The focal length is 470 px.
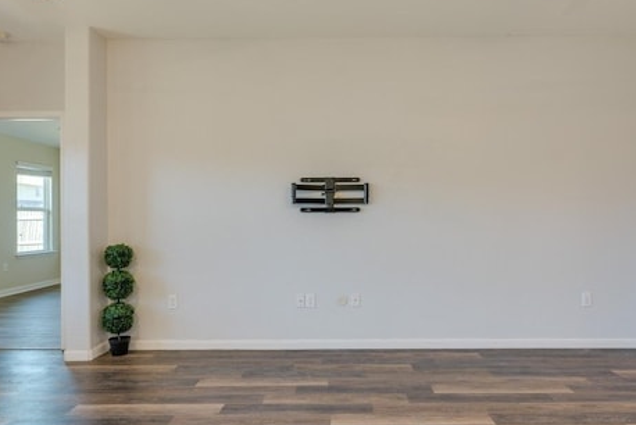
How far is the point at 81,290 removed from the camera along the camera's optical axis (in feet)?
13.2

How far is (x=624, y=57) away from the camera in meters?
4.08

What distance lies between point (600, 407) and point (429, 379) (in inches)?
42.6

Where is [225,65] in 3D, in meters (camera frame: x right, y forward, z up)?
(-0.82, 4.30, 1.31)

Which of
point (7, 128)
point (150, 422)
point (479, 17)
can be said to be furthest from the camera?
point (7, 128)

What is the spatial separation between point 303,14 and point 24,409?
3.34m

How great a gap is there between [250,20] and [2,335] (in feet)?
13.3

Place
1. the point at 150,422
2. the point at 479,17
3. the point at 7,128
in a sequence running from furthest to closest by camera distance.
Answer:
the point at 7,128, the point at 479,17, the point at 150,422

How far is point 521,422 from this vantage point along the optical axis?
2.59 m

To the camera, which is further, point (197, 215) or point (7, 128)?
point (7, 128)

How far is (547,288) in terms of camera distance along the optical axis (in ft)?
13.4

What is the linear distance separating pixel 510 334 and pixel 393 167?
181 cm

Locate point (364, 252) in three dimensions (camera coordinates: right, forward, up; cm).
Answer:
(42, 420, -36)

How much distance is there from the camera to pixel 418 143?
4.19 meters

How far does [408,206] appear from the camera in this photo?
418 cm

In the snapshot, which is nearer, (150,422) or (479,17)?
(150,422)

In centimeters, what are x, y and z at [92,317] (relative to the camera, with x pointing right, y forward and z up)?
(-190, 407, -89)

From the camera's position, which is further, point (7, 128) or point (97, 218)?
point (7, 128)

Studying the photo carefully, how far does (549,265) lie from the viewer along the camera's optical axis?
4.10m

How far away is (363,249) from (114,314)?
2176 mm

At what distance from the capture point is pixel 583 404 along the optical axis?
283 cm

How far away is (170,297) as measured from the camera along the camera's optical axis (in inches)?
168

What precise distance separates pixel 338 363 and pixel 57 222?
7.79 meters
